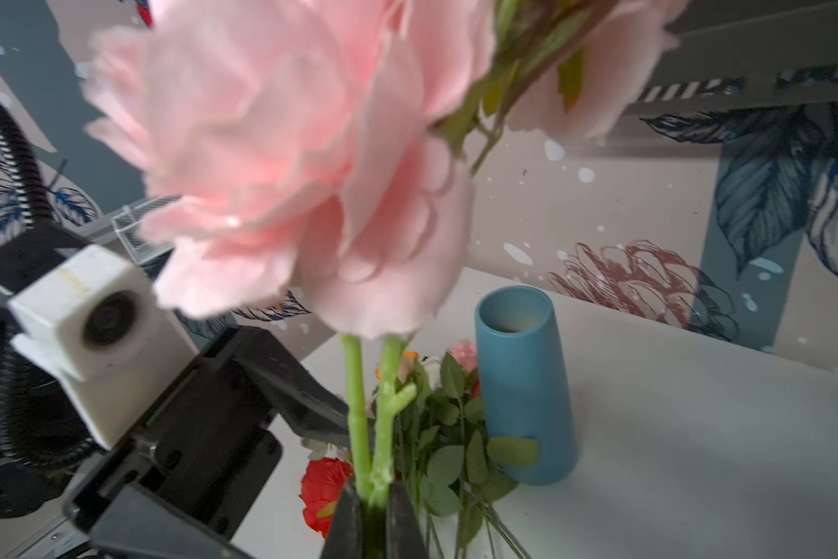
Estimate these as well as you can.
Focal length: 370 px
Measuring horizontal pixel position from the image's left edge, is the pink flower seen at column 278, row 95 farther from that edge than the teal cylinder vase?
no
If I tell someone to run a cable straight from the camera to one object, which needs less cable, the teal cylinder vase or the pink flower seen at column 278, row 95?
the pink flower
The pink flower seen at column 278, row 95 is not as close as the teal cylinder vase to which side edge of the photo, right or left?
right
